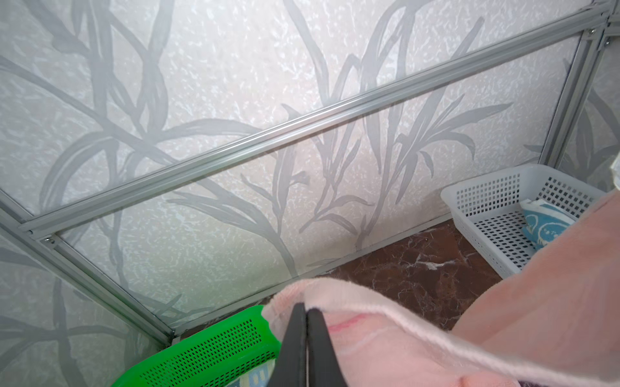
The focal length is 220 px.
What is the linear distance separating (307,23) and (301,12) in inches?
0.65

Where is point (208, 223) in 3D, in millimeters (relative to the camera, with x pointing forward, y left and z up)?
(499, 230, -67)

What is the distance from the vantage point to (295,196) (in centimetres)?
52.3

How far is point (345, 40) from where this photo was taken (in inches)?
15.41

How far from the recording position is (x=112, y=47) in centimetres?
32.1

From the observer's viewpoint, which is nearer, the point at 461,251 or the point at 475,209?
the point at 461,251

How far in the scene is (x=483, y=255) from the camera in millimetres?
504

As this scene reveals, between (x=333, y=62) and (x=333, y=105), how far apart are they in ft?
0.235

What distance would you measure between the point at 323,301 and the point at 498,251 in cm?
47.9

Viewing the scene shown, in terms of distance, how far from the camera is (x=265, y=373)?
1.416 feet

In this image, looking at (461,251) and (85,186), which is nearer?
(85,186)

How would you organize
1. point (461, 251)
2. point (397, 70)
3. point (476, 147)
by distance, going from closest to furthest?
point (397, 70)
point (461, 251)
point (476, 147)

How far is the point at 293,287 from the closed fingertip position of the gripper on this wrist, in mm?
15

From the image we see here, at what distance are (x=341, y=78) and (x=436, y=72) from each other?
0.190 meters

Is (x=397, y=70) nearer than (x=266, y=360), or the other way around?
(x=397, y=70)

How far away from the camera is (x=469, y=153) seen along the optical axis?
588 mm

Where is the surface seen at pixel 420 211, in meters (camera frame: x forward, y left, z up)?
(0.646, -0.332, -0.053)

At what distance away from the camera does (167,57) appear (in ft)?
1.124

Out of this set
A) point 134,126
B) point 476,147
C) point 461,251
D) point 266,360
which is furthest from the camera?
point 476,147

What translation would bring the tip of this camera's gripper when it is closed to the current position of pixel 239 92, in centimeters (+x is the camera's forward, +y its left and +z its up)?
(29.6, 12.5, 22.0)

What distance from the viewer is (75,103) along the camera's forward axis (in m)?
0.341

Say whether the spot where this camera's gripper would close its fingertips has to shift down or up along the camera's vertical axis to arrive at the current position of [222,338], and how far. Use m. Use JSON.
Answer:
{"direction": "down", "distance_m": 0.243}

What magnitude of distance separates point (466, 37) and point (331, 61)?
0.286 metres

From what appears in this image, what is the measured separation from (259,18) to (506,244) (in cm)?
69.0

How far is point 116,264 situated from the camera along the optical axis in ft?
1.602

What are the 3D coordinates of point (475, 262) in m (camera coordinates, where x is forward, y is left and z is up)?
(0.513, -0.393, -0.155)

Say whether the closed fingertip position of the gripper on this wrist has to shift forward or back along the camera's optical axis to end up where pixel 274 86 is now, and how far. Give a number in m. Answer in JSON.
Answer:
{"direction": "forward", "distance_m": 0.306}
